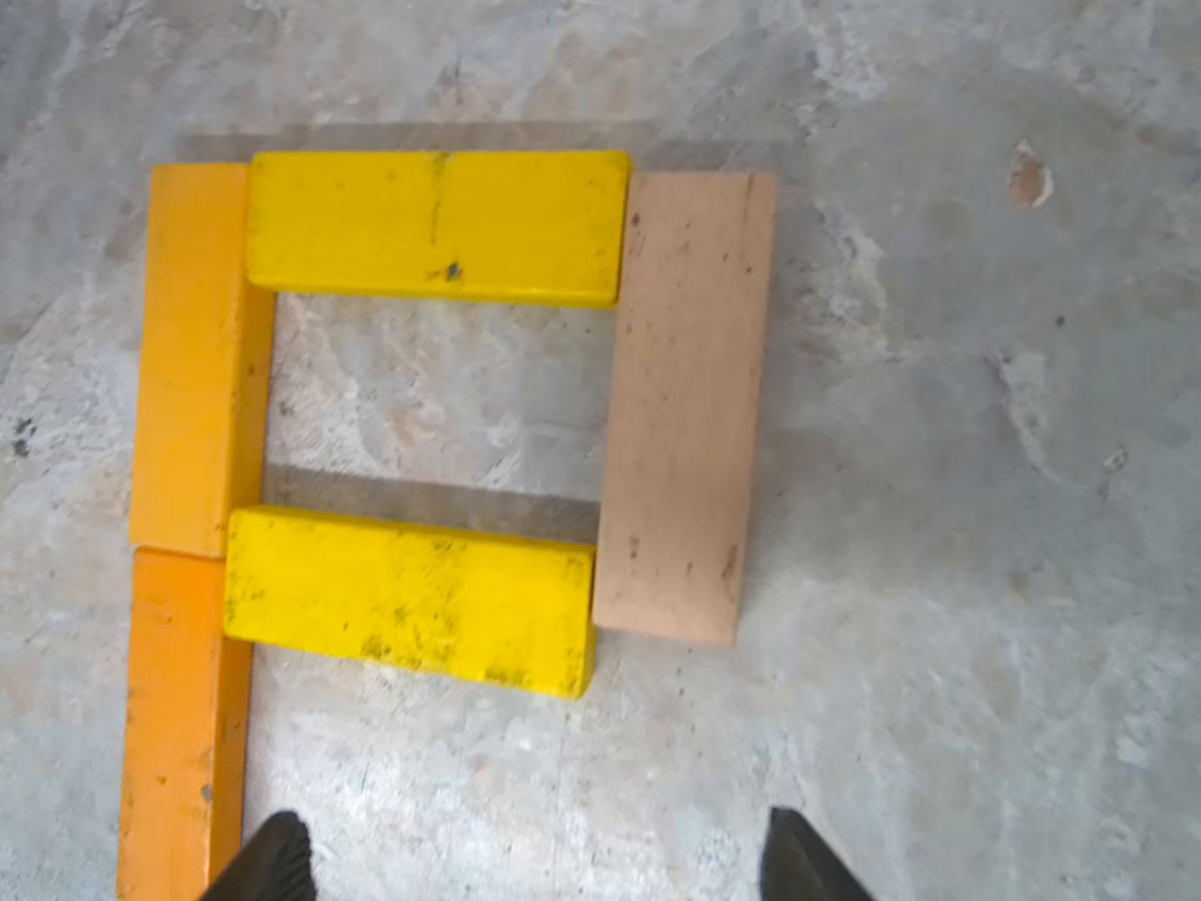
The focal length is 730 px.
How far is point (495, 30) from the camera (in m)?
0.182
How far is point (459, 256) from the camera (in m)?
0.166
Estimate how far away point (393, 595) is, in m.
0.172
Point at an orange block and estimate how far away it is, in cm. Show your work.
Location: (187, 700)
Endpoints: (125, 730), (245, 737)
Span in the image = √((245 − 125)² + (737 − 730)²) = 120 px
Actual span ≈ 3.1 cm
Depth = focal length × actual span ÷ span in the image = 730 × 3.1 ÷ 120 = 18.9 cm
